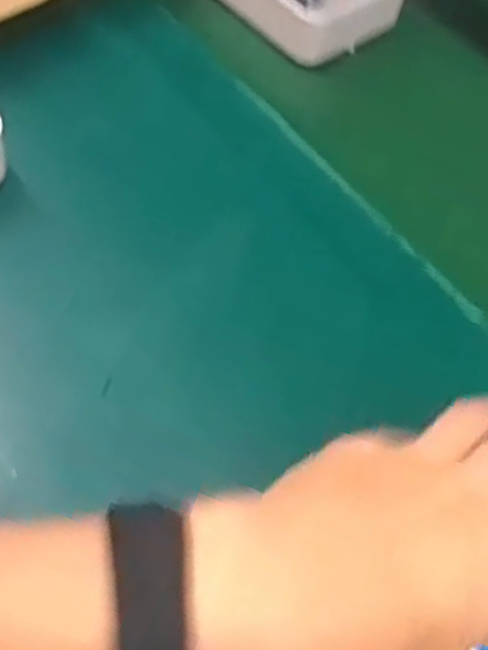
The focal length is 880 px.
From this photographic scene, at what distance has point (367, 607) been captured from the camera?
288 millimetres

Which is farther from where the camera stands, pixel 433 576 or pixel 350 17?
pixel 350 17

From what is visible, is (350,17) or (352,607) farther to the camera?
(350,17)

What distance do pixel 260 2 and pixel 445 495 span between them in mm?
376

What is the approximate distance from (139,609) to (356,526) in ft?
0.242

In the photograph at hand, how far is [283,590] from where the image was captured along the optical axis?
28.1 centimetres

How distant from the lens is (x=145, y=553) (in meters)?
0.294

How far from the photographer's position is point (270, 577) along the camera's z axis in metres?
0.282

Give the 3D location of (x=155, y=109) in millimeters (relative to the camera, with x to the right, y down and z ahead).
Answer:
(-55, -135, 533)

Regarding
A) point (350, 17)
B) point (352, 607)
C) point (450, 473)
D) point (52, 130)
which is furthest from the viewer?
point (350, 17)

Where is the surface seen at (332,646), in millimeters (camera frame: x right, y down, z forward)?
(25, 93, 281)

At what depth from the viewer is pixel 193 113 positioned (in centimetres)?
53.6

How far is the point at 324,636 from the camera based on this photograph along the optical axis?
0.917ft

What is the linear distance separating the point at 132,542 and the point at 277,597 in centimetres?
4.9

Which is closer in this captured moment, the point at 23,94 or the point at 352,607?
the point at 352,607

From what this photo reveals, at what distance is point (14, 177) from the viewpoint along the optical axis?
495 millimetres

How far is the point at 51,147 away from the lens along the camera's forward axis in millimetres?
507

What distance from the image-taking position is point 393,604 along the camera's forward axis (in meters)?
0.291

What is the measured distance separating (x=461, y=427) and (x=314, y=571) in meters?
0.102

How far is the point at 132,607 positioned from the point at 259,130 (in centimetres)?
32.0

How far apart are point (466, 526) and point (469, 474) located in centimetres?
2.5

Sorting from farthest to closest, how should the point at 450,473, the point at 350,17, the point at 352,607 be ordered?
the point at 350,17
the point at 450,473
the point at 352,607

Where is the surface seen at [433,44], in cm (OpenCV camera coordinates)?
(13.4, -19.8, 61.6)
